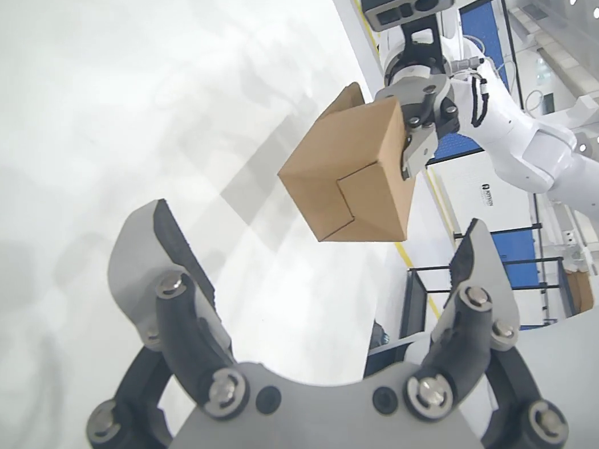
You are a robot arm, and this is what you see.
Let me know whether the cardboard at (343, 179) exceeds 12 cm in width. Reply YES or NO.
NO.
